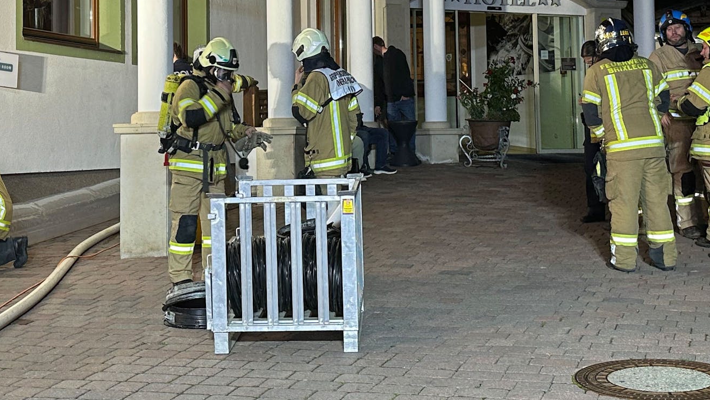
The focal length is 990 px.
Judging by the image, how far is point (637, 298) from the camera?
707 cm

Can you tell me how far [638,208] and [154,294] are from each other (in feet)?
13.8

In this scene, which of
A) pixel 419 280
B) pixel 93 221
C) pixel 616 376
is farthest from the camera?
pixel 93 221

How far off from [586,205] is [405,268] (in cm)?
421

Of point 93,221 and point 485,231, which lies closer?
point 485,231

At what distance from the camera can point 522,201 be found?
12434mm

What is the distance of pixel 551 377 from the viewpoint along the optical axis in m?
5.10

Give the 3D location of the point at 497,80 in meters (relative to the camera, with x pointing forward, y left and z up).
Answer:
(16.01, -2.30, 1.92)

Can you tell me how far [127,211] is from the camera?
9.36 meters

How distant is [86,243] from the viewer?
9.85 meters

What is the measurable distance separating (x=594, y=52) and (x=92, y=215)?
247 inches

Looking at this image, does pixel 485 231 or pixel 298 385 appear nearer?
pixel 298 385

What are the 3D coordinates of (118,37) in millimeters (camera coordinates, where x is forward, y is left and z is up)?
(12917, 3084, 2119)

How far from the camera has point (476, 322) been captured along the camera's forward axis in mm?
6440

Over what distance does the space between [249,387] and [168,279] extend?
3374 millimetres

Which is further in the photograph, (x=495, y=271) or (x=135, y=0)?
(x=135, y=0)

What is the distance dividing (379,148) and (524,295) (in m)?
8.57

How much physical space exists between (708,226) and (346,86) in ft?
12.1

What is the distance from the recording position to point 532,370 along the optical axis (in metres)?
5.24

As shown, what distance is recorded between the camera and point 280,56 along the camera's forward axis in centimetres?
1142

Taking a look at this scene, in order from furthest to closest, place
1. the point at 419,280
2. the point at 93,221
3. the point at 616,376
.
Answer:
the point at 93,221 → the point at 419,280 → the point at 616,376

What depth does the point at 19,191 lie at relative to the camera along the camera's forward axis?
1129cm

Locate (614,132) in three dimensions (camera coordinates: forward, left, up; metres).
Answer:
(7.99, -2.09, 0.54)
